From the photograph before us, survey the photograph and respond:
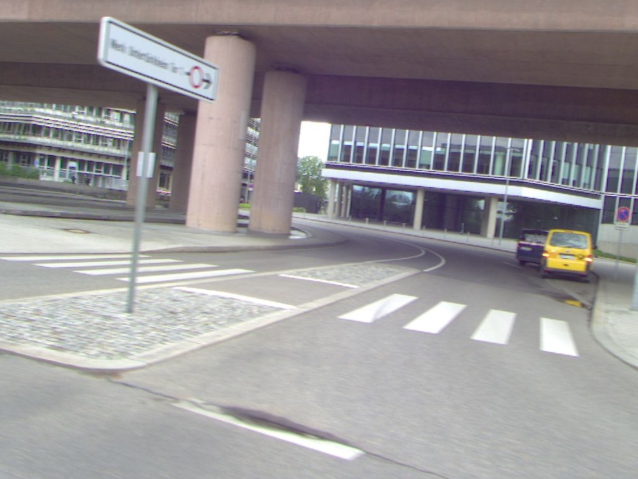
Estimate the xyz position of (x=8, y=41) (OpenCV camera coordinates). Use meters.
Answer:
(-15.71, -9.65, 33.21)

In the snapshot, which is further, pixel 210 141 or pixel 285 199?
pixel 285 199

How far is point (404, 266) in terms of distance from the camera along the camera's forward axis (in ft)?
66.5

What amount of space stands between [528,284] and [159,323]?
621 inches

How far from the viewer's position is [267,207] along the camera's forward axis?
2937 centimetres

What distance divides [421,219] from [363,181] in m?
8.20

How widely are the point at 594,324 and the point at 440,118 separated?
26883 mm

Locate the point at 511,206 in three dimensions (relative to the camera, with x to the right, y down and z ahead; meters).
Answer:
(22.39, -3.68, 72.41)

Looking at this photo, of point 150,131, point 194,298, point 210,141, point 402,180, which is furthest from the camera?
point 402,180

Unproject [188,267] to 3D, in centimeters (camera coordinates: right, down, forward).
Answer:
(-282, 59, 1400)

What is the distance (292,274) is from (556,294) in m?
8.82

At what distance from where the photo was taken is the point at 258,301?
10.1 metres

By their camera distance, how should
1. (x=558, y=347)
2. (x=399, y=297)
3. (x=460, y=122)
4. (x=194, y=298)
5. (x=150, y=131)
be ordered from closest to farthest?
1. (x=558, y=347)
2. (x=194, y=298)
3. (x=399, y=297)
4. (x=460, y=122)
5. (x=150, y=131)

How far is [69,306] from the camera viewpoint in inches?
321

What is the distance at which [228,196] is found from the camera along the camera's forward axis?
2517 centimetres

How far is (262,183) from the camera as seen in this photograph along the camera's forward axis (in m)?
29.4

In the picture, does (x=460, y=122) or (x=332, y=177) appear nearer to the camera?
(x=460, y=122)

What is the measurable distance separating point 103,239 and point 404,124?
2769 centimetres

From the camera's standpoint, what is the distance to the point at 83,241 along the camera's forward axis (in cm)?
1683

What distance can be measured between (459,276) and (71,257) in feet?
37.0

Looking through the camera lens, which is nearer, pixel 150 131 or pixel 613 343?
pixel 613 343

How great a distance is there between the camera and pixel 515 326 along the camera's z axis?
10.8 metres

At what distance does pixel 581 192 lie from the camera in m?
66.3
